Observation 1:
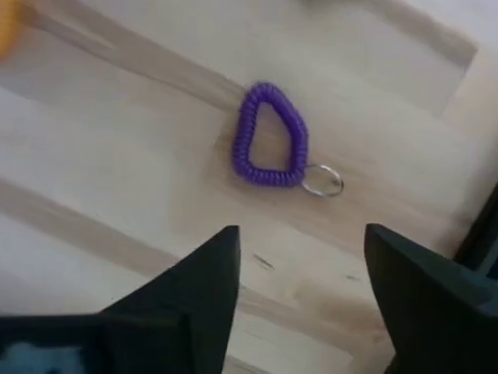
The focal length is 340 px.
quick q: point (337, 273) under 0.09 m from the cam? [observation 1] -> No.
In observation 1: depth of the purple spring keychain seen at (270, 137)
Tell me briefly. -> Maybe 0.181 m.
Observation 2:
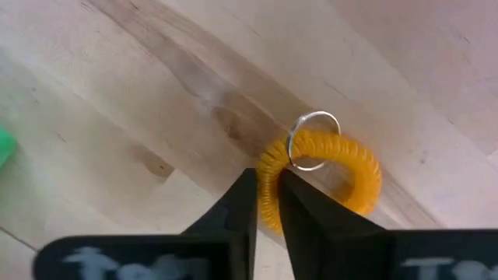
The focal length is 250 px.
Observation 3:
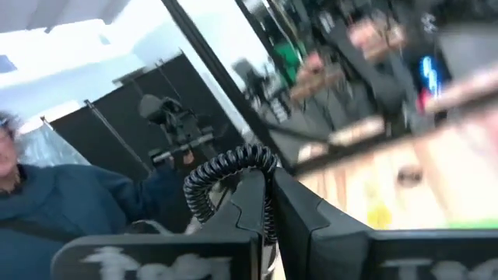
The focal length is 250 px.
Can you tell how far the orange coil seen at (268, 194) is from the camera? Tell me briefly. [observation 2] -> I'd estimate 0.103 m.
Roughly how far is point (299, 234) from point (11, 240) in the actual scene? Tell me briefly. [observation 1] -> They're about 0.160 m apart.
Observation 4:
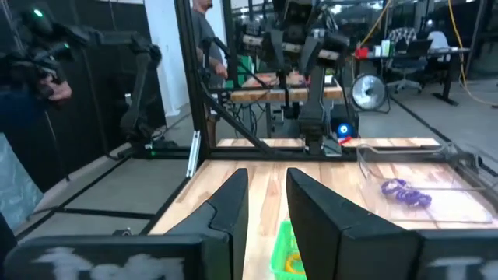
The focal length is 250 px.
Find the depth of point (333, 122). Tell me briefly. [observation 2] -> It's 0.097 m away.
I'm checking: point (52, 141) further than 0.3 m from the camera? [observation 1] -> No.
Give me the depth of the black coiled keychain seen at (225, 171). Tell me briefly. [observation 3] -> The black coiled keychain seen at (225, 171) sits about 0.111 m away.
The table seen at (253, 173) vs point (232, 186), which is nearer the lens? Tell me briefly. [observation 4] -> Point (232, 186).
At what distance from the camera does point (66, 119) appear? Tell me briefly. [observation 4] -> 2.555 m from the camera.
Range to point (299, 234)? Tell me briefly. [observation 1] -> That's 0.189 m.
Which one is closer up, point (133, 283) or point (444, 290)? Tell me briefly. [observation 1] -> Point (444, 290) is closer to the camera.
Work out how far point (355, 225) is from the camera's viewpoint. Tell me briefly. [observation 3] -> Point (355, 225) sits about 0.061 m away.
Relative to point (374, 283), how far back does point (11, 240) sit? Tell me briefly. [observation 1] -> Around 0.101 m, I think.
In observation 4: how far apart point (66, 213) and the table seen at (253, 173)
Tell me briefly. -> Approximately 2.119 m.
